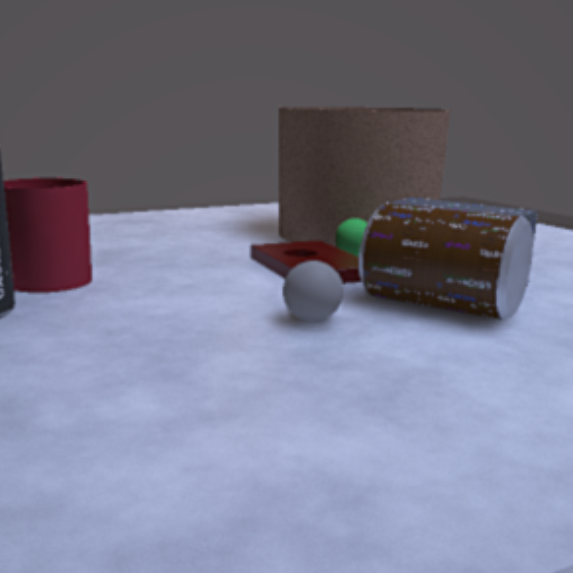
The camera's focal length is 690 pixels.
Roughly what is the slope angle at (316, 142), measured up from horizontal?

89°

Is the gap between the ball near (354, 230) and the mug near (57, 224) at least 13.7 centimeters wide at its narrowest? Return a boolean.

true

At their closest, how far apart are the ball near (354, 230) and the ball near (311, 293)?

17.5 centimeters

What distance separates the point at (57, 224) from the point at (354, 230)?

28.1 centimeters

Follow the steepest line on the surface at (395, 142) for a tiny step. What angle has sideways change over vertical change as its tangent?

1°

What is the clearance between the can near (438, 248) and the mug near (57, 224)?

22.3 centimeters

